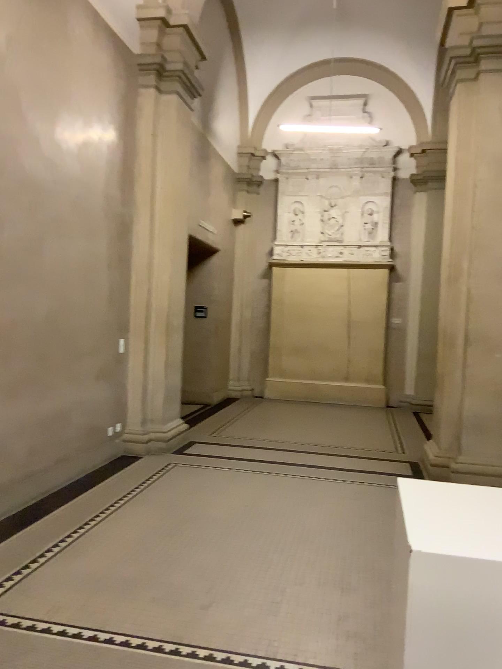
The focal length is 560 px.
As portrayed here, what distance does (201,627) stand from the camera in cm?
265

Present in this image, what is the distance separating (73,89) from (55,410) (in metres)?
2.77

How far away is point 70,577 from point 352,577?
1.60m

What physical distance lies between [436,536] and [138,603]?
2.02 metres

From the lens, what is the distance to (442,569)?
4.12 ft

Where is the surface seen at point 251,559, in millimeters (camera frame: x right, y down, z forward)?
(-7, 1392, 3408)

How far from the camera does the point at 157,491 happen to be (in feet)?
15.2

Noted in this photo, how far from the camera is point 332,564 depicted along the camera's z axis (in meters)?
3.37

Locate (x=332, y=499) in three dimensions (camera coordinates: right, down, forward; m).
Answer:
(0.66, 1.38, 4.59)

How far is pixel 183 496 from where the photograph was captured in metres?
4.53

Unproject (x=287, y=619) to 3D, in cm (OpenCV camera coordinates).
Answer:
(18, 142, 275)

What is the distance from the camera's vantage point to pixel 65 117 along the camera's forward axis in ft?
15.3

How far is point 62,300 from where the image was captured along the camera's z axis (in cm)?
466

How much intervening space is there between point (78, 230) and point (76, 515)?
241 centimetres

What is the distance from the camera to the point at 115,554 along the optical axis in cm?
342

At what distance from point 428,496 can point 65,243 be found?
3.90 m

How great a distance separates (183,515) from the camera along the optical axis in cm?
412
